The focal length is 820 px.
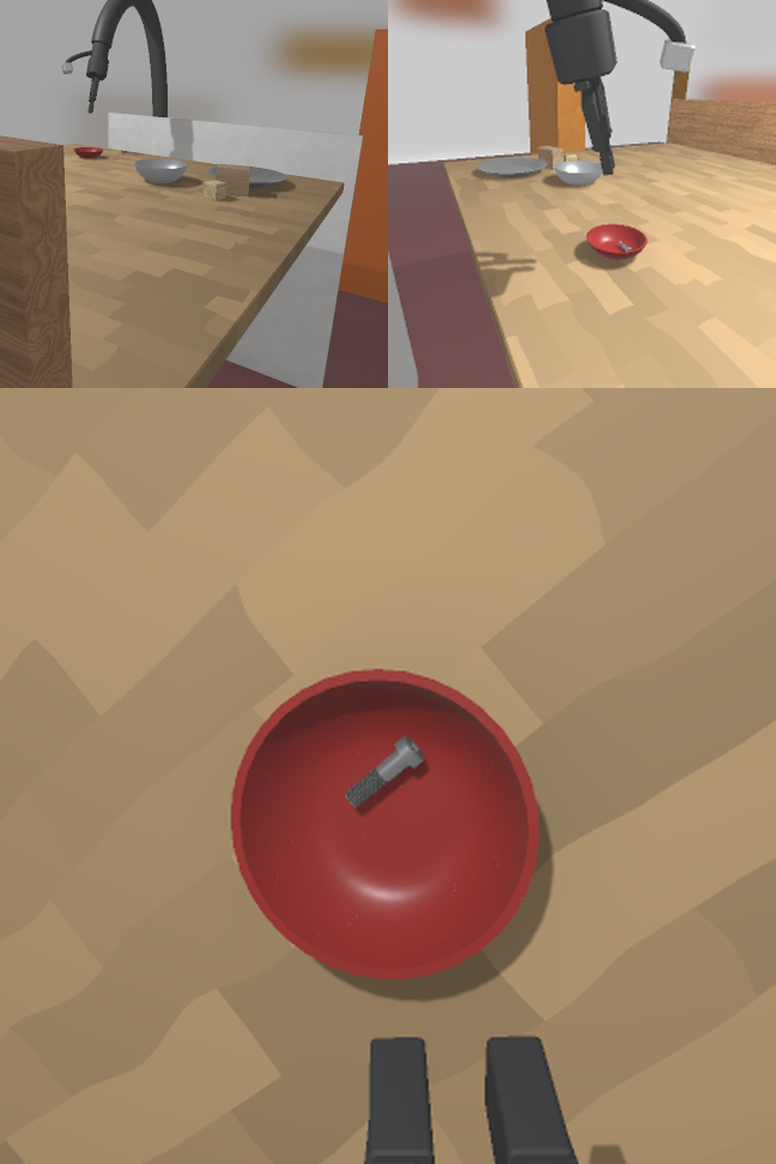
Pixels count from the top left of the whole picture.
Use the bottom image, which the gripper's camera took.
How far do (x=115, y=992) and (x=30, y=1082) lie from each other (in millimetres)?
53

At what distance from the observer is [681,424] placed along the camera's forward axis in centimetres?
22.7

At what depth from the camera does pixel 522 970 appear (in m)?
0.258

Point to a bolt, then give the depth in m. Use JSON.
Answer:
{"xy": [386, 772], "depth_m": 0.245}

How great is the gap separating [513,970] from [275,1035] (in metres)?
0.085

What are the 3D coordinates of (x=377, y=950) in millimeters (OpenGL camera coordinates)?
(-3, -52, -247)

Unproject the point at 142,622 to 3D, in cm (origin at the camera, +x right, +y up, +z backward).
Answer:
(-8.0, 5.0, -26.8)

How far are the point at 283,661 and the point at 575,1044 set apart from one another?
0.151 metres

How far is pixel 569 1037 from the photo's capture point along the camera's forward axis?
0.848 feet

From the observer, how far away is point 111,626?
0.886ft

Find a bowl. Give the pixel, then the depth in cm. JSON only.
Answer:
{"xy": [402, 842], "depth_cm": 25.6}

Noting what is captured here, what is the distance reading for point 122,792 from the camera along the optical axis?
0.278m

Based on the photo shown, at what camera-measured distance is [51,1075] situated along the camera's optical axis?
0.987 feet

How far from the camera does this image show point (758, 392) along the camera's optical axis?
8.74 inches

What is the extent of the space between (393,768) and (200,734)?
69 millimetres

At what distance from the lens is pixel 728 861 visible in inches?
9.48
